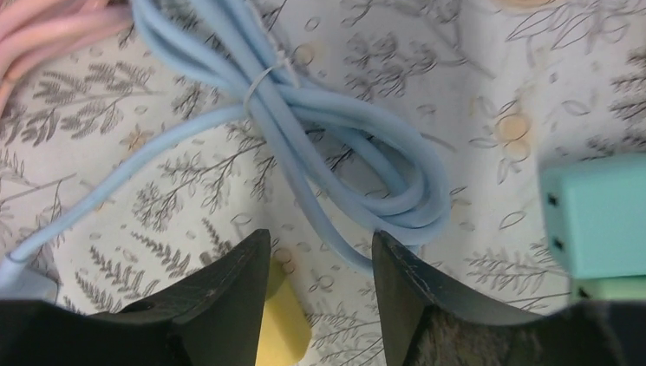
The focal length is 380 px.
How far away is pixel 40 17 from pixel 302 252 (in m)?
0.163

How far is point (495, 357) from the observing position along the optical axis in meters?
0.048

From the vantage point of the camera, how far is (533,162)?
0.154m

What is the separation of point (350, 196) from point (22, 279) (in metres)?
0.198

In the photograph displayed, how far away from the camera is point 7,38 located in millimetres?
175

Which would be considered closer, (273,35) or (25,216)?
(273,35)

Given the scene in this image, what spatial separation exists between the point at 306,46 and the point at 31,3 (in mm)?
122

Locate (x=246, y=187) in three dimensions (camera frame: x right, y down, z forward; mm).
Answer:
(-37, 2, 180)

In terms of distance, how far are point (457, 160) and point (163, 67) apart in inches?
5.63

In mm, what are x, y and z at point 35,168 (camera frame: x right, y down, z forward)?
(-157, -8, 203)

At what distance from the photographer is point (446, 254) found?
16.6 centimetres

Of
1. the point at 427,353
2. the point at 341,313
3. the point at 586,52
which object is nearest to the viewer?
the point at 427,353

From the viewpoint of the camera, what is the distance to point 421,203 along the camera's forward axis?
0.529 ft

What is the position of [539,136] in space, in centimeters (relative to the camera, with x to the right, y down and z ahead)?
(8.8, -1.9, 15.2)

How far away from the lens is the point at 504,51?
0.151 m

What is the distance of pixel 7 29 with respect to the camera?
0.559 ft

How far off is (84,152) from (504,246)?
8.31 inches

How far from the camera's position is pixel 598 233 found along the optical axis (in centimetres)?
12.9

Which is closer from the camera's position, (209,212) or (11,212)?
(209,212)

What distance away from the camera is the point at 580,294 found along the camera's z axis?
0.493ft

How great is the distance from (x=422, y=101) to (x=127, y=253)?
16.9 centimetres

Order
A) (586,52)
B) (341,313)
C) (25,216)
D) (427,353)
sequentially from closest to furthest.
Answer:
1. (427,353)
2. (586,52)
3. (341,313)
4. (25,216)

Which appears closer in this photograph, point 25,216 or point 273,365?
point 273,365
